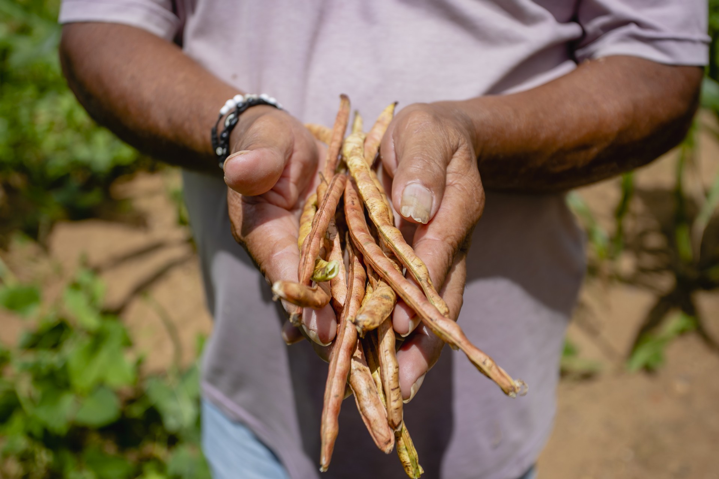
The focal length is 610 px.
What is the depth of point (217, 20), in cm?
56.6
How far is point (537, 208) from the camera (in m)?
0.585
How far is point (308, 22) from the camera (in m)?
0.545
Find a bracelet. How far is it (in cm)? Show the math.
Location: (234, 118)
Edge pixels: (212, 149), (262, 93)
Size in the image = √((262 - 212)² + (149 - 93)²) = 75 px
Physical size ≈ 6.5 cm
Distance = focal length × physical size / size in the image = 610 × 6.5 / 75 = 52.9 cm
